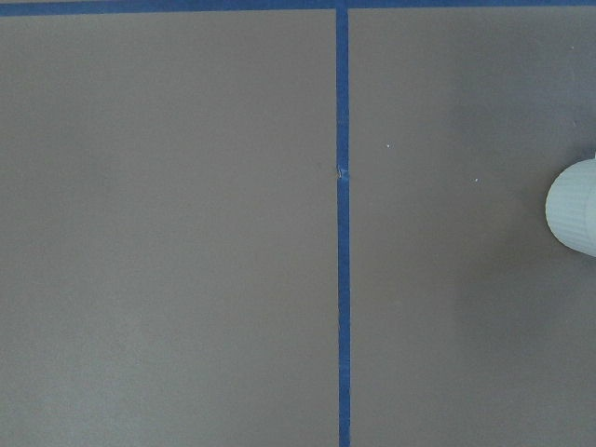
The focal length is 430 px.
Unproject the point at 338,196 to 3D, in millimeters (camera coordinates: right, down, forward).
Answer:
(33, -24, 360)

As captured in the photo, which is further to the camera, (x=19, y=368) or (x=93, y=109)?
(x=19, y=368)

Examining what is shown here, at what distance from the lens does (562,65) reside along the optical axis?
347mm

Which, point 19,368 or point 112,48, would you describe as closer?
point 112,48

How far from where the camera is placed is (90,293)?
0.370 metres

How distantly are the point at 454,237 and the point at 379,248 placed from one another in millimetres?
64

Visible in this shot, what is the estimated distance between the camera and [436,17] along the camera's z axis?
34.3 cm

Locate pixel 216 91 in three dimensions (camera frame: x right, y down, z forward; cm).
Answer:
(-6.6, -10.9, 35.1)

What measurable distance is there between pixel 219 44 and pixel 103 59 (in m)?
0.094

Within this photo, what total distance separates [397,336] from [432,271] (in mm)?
64

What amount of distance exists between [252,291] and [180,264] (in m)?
0.066

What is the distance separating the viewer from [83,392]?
0.380m

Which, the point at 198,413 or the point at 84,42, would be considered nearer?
the point at 84,42

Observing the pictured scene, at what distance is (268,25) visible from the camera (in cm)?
34.5

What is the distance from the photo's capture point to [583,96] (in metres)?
0.349

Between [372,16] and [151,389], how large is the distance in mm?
364

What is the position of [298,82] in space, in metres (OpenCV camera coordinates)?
(0.000, -0.116, 0.350)

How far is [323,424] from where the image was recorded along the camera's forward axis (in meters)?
0.383

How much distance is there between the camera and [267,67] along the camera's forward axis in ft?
1.143

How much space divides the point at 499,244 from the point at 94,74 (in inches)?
14.23

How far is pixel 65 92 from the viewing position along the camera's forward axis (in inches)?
13.81
